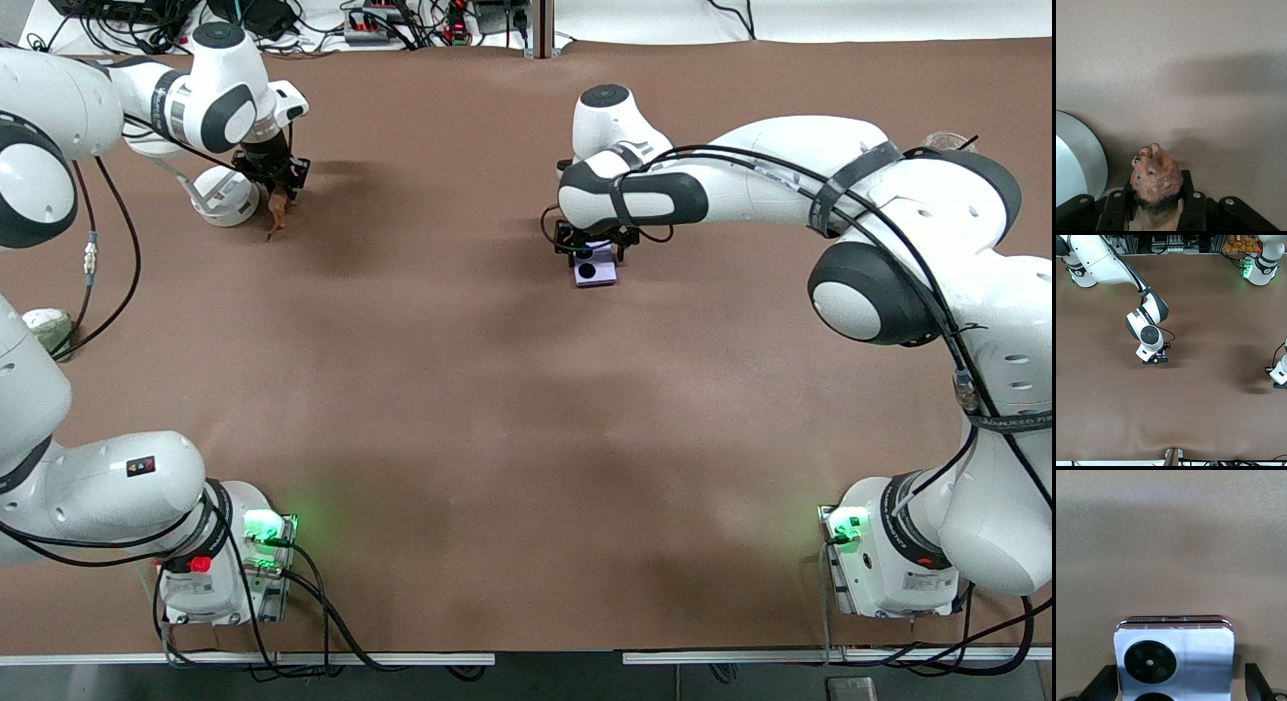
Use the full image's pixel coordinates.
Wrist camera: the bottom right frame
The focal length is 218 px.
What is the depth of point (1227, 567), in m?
0.128
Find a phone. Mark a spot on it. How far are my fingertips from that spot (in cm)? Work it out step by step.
Where the fingertips would meet: pixel (1181, 667), depth ≈ 16.4 cm
Phone: pixel (1173, 672), depth ≈ 13.0 cm
Forward = object depth - fingertip depth = 13.0 - 16.4 = -3.4 cm
Right of the fingertips ≈ -0.3 cm
Down from the fingertips ≈ -0.9 cm
Straight-line distance = √(forward² + right² + down²) = √((-3.4)² + (-0.3)² + (-0.9)²) = 3.5 cm
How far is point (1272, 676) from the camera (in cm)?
15.4
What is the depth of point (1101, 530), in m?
0.121
